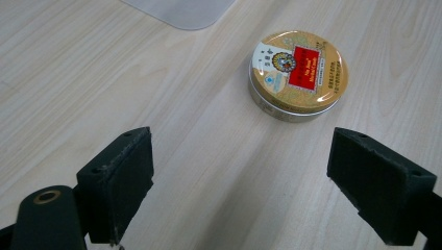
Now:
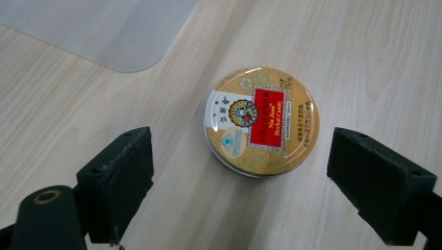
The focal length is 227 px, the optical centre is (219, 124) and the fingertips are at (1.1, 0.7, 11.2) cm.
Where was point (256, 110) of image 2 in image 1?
[295, 61]
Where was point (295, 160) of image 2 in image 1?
[326, 101]
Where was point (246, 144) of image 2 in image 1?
[285, 84]
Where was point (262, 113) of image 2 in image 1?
[299, 64]
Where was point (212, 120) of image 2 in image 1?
[257, 63]
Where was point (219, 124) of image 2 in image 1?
[263, 67]
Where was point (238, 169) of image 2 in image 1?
[276, 102]
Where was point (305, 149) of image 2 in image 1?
[335, 94]
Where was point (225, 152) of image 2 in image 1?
[267, 87]
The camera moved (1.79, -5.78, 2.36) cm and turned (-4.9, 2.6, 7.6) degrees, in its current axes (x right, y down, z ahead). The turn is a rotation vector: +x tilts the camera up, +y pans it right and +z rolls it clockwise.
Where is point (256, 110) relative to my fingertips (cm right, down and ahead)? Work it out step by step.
Same point in image 1: (295, 61)
Lens distortion: small
Corrected for the turn = (295, 61) rotated by (4.9, -2.6, -7.6) degrees = (275, 31)
Shift in y = 31 - 110 = -79 px
Pixels from centre = 31 - 124 = -93 px
Depth = (focal length × move down - pixels from centre × move ahead) / shift = (227 × (-5.78) - (-93) × 2.36) / (-79) = (-1312.06 - (-219.48)) / (-79) = -1092.58 / (-79) = 13.8 cm
Right of the camera = (x - centre x) × depth / focal length = (256 - 219) × 13.8 / 227 = 2.2 cm
Down from the camera = (y - centre y) × depth / focal length = (110 - 124) × 13.8 / 227 = -0.9 cm
From the fingertips = (right, down, depth) - fingertips = (2.2, -0.9, 13.8) - (1.1, 0.7, 11.2) = (1.1, -1.6, 2.6) cm
Between the fingers? no
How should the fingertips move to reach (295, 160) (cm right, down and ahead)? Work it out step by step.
Same point in image 1: (326, 101)
Lens distortion: small
Corrected for the turn = (326, 101) rotated by (4.9, -2.6, -7.6) degrees = (310, 69)
Shift in y = 69 - 160 = -91 px
Pixels from centre = 69 - 124 = -55 px
Depth = (focal length × move down - pixels from centre × move ahead) / shift = (227 × (-5.78) - (-55) × 2.36) / (-91) = (-1312.06 - (-129.8)) / (-91) = -1182.26 / (-91) = 13.0 cm
Right of the camera = (x - centre x) × depth / focal length = (295 - 219) × 13.0 / 227 = 4.4 cm
Down from the camera = (y - centre y) × depth / focal length = (160 - 124) × 13.0 / 227 = 2.1 cm
From the fingertips = (right, down, depth) - fingertips = (4.4, 2.1, 13.0) - (1.1, 0.7, 11.2) = (3.3, 1.4, 1.8) cm
Between the fingers? no
